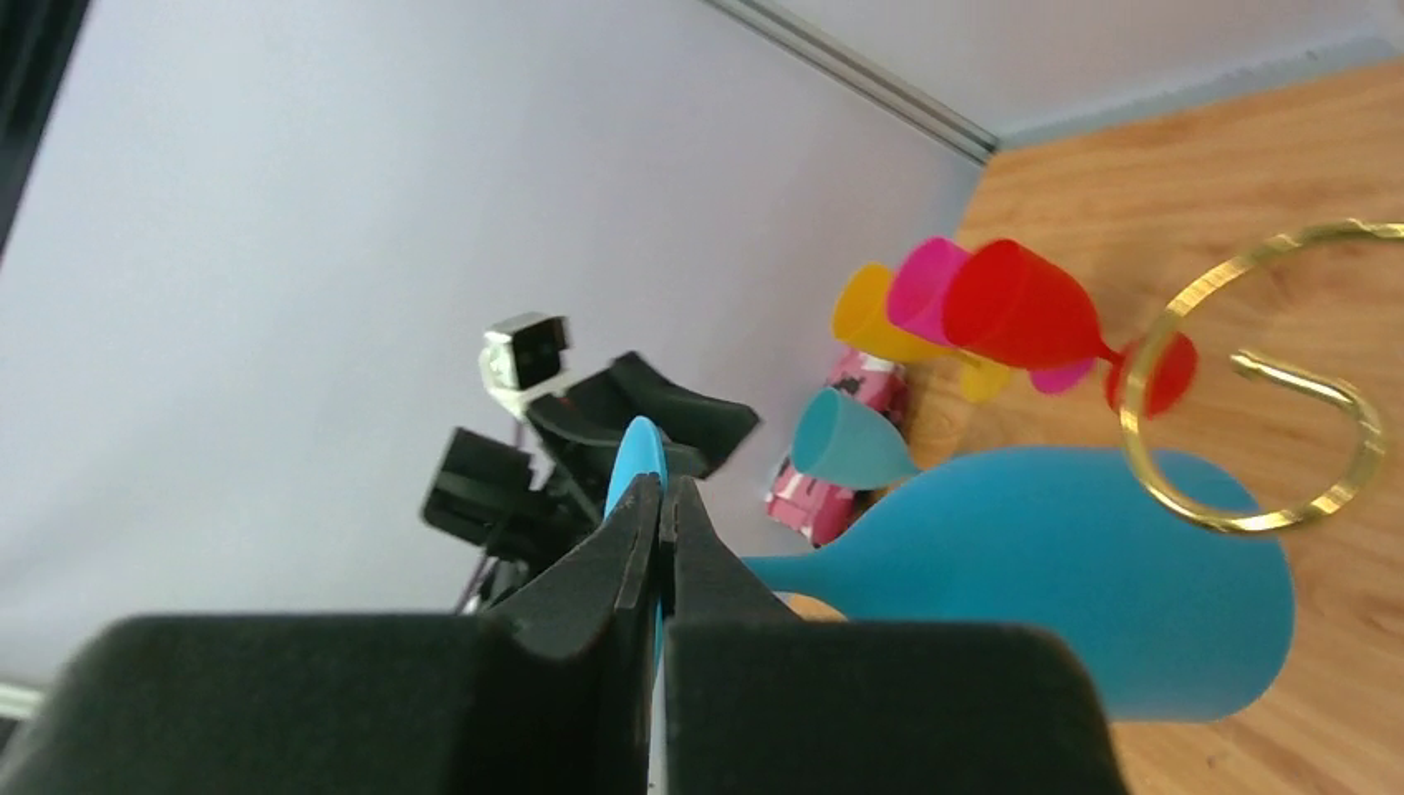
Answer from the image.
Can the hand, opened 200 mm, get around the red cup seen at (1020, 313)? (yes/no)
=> Yes
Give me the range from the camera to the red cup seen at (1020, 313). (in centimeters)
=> The red cup seen at (1020, 313) has a depth from the camera of 46.8 cm.
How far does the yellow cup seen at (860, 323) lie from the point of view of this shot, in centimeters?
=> The distance from the camera to the yellow cup seen at (860, 323) is 68.8 cm.
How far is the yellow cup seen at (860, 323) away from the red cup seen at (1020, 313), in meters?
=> Going straight from the yellow cup seen at (860, 323) to the red cup seen at (1020, 313) covers 0.228 m.
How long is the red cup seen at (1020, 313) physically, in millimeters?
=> The object referred to as the red cup seen at (1020, 313) is roughly 108 mm long.
